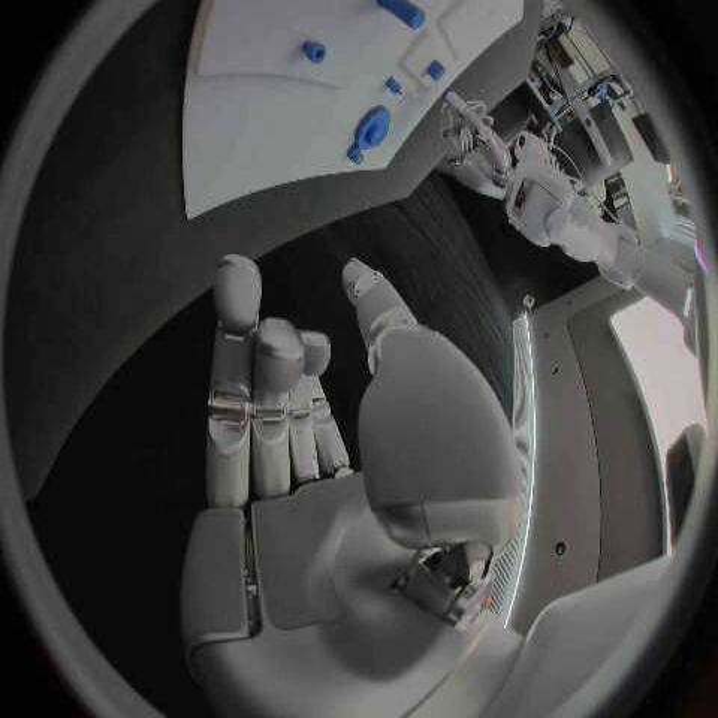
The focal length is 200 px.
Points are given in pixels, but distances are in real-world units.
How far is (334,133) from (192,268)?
0.219m

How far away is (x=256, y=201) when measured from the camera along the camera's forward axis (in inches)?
7.93

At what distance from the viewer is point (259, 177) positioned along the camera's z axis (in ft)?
0.551

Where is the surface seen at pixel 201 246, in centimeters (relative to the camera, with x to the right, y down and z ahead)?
(-17.7, -10.5, 18.1)

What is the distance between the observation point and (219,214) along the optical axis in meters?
0.171

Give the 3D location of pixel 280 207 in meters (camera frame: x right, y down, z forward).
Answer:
(-0.104, -0.173, 0.247)

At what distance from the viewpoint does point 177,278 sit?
183 mm

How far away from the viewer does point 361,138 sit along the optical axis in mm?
210

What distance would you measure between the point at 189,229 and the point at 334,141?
19.1 cm

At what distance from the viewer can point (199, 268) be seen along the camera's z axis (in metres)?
0.204

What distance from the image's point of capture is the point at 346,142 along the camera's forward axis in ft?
0.709

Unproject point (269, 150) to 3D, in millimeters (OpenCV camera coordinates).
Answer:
(-82, -165, 149)

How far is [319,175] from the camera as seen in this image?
0.249 metres

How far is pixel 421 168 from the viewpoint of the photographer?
1.726ft
